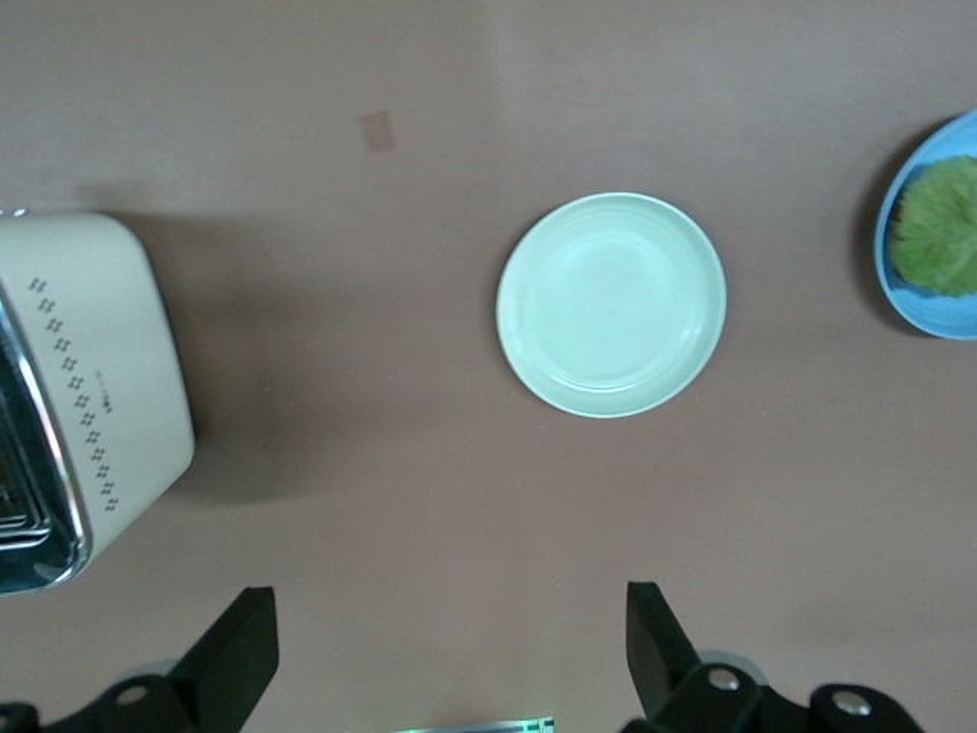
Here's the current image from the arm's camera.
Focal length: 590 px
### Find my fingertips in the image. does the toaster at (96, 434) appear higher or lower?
higher

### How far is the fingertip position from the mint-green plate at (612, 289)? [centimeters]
40.3 centimeters

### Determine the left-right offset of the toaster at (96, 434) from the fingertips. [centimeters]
26.5 centimeters to the left

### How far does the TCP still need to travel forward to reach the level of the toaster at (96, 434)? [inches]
9.6 inches

